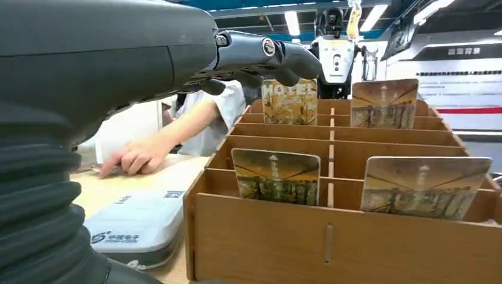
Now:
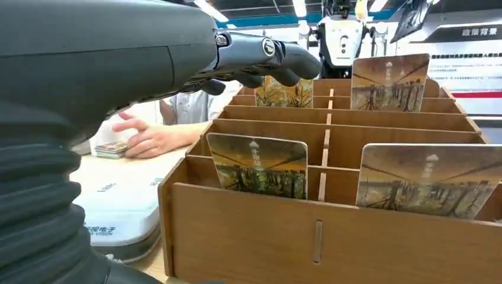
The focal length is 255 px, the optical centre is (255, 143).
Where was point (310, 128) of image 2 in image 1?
[315, 143]
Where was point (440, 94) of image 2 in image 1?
[429, 114]
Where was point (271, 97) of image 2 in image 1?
[278, 116]
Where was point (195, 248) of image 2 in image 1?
[216, 253]
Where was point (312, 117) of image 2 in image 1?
[316, 134]
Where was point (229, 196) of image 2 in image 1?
[249, 204]
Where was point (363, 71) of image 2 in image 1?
[361, 93]
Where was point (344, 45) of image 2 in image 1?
[337, 64]
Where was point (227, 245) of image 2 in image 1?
[246, 249]
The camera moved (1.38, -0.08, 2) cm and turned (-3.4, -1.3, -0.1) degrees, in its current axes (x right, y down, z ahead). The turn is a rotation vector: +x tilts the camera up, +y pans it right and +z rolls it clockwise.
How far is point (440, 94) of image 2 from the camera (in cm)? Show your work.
Match in image 1: (429, 114)
Lens distortion: small
With the camera's turn undone = (429, 114) rotated by (3.4, 1.3, 0.1) degrees = (439, 98)
Shift in y = 98 - 94 = 4 px, too small to triangulate
Depth ≈ 20.7 cm
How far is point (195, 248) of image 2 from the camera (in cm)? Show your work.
Match in image 1: (216, 253)
Lens distortion: small
With the camera's turn undone = (216, 253) rotated by (3.4, 1.3, 0.1) degrees = (223, 235)
Shift in x = 223 - 195 = 28 px
Pixels from centre = 223 - 255 = -32 px
Depth = (focal length * move right - pixels from centre * move ahead) / shift = (255 * 1.38 - (-32) * 2) / 28 = (351.9 - (-64)) / 28 = 415.9 / 28 = 14.9 cm
